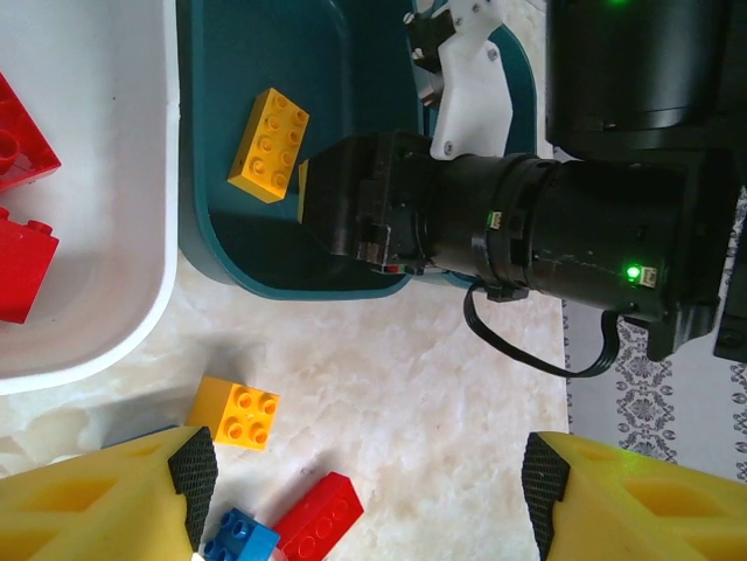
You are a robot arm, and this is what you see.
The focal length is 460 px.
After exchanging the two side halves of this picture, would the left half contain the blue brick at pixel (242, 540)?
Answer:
no
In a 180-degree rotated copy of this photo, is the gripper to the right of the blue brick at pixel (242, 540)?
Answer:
no
